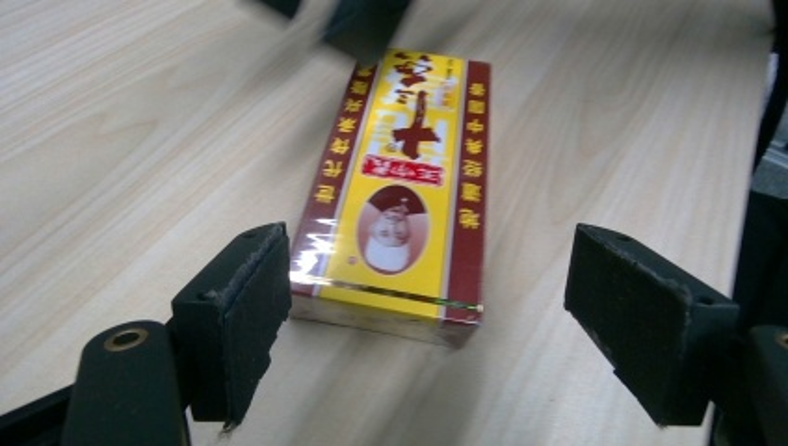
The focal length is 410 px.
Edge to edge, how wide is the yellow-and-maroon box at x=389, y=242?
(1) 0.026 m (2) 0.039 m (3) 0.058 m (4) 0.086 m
3
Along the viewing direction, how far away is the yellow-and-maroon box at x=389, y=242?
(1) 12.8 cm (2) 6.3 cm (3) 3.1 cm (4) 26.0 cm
1
